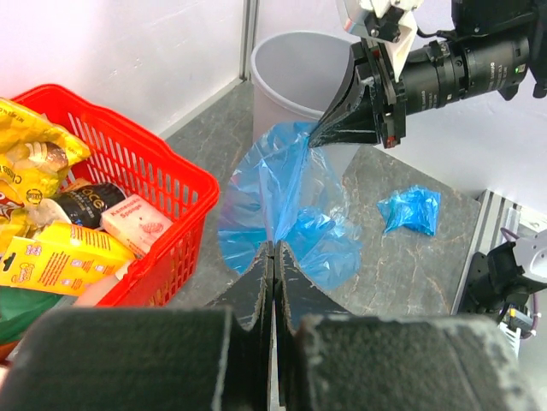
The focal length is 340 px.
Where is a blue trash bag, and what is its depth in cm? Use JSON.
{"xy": [411, 209], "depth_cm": 73.3}
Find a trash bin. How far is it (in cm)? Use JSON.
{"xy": [297, 66], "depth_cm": 65.5}
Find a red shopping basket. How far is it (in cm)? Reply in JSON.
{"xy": [132, 158], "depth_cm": 49.0}
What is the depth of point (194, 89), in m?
0.831
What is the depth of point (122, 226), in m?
0.491
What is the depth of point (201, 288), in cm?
58.6
